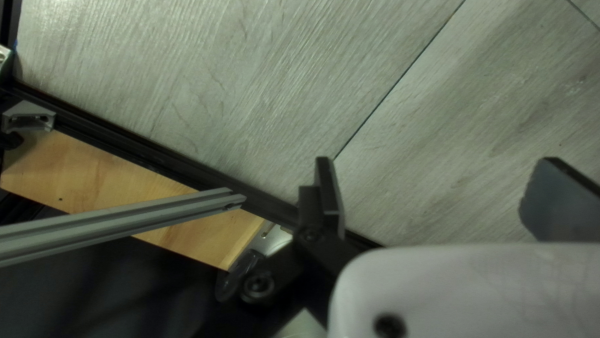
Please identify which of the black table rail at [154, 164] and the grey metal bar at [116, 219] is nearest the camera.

the grey metal bar

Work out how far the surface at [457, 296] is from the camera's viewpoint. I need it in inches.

2.8 inches

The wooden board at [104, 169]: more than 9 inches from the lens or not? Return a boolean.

true

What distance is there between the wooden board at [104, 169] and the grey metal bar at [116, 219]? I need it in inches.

5.2 inches

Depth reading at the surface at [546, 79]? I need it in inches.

12.4 inches

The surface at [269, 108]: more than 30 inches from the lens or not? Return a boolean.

false

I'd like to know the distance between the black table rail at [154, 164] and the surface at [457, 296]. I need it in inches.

12.9 inches

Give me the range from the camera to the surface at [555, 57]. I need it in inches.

12.0 inches

